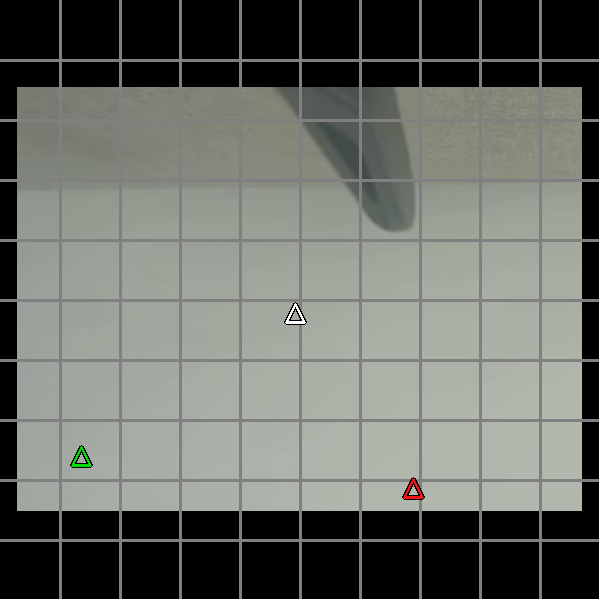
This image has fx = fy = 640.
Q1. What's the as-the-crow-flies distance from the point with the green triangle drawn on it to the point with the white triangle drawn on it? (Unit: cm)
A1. around 26.0cm

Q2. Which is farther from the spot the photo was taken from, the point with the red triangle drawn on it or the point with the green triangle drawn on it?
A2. the point with the green triangle drawn on it

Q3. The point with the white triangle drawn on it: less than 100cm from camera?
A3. yes

